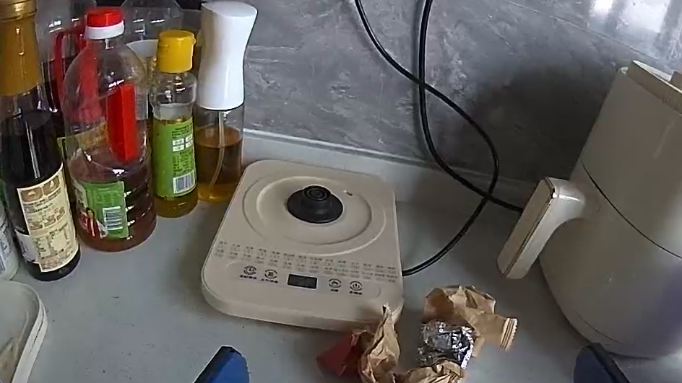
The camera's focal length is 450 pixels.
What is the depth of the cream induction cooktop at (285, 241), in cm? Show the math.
Actual size ≈ 16.8 cm
Endpoints: (218, 232), (400, 259)
Size in pixels = sqrt((400 - 218)^2 + (259 - 232)^2) = 184 px
Depth = focal length * actual size / size in pixels = 450 * 16.8 / 184 = 41.1 cm
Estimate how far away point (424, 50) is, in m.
0.44
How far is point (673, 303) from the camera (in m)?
0.35
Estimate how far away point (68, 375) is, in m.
0.24
